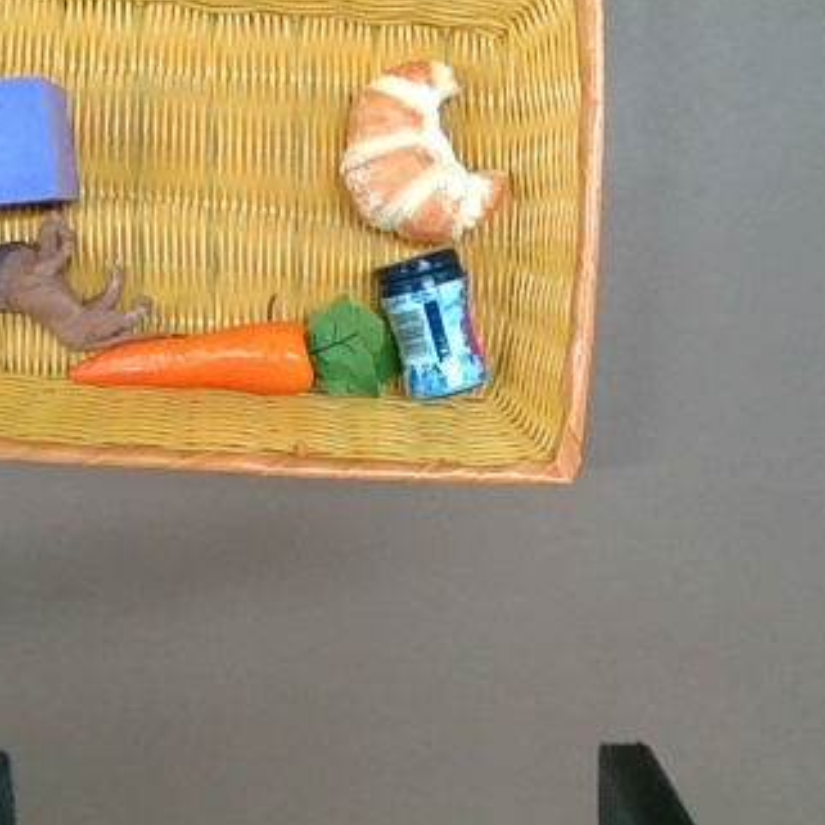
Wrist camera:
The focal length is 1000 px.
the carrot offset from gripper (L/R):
2 in to the left
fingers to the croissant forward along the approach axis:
15 in
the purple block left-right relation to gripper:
left
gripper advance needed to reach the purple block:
14 in
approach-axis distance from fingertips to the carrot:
16 in
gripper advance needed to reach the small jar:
15 in
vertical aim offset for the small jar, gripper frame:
3 in up
